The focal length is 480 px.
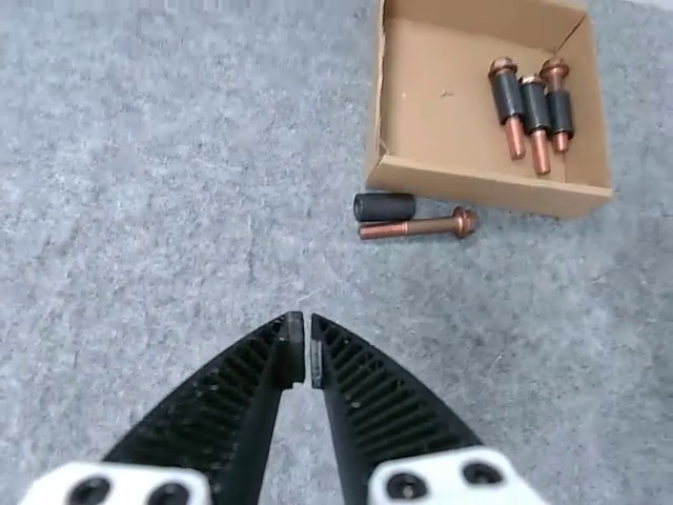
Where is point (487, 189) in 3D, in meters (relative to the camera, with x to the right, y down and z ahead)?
(0.104, -0.035, 0.299)

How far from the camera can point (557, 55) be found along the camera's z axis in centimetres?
35.6

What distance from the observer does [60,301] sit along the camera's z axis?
0.278 metres

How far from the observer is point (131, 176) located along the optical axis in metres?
0.307

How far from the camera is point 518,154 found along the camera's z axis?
0.327m

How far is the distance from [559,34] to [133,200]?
32.1 centimetres

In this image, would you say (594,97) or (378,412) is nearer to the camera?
(378,412)

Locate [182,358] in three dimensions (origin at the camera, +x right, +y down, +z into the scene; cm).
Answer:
(-7.9, 6.4, 27.3)

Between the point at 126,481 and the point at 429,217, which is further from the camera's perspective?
the point at 429,217

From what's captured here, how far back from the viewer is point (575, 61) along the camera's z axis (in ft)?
1.105

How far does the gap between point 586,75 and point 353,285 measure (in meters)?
0.212

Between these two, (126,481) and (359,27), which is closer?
(126,481)

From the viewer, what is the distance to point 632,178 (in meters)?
0.340

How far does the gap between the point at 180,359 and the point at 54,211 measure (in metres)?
0.122

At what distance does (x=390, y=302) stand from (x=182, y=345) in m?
0.126

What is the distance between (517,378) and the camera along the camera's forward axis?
0.936 feet

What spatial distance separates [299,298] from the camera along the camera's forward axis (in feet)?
0.955
